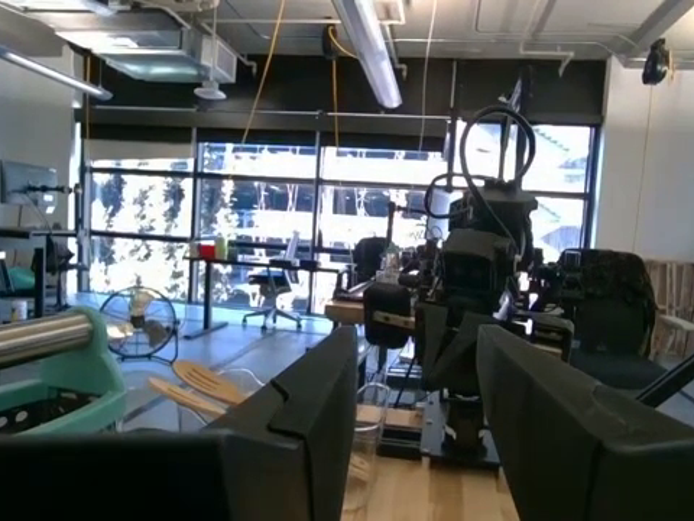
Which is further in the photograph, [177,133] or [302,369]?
[177,133]

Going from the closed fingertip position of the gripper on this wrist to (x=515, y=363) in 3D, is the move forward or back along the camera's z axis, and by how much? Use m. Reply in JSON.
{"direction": "back", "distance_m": 0.027}

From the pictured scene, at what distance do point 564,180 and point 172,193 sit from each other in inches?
155.18

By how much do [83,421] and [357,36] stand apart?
138.52 inches

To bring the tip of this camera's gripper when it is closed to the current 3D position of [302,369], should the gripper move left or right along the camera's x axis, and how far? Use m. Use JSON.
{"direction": "left", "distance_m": 0.025}

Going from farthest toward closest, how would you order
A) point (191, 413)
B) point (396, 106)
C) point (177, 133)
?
point (177, 133), point (396, 106), point (191, 413)

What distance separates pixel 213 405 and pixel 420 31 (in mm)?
4211

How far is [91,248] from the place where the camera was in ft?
16.824

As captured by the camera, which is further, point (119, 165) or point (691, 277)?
point (119, 165)

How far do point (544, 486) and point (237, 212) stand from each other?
4.990 m

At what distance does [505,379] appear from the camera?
0.085 m

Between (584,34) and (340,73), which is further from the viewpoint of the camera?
(340,73)

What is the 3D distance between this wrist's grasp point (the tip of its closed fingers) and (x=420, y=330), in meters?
0.302

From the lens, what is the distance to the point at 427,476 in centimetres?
61.8

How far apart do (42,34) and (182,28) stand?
4.437ft

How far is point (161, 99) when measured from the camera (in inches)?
198.63

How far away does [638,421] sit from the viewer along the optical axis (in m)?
0.059

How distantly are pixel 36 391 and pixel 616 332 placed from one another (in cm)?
264.8

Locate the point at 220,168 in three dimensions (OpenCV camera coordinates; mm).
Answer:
(-1298, -949, 4948)

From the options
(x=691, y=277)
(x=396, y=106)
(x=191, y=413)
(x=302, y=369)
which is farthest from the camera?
(x=396, y=106)

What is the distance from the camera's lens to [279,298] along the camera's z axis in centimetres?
464.0

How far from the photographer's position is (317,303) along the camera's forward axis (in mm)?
4548

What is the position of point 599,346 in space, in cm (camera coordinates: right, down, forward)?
(135.2, 46.1, 240.5)

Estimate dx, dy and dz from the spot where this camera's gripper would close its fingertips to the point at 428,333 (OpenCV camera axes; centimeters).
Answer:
(5.1, 4.0, 27.6)

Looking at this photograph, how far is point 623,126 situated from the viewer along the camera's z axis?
397.9 centimetres

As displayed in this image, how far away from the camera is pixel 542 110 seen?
4291 millimetres

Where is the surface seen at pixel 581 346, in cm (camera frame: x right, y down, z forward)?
(126.4, 46.3, 242.2)
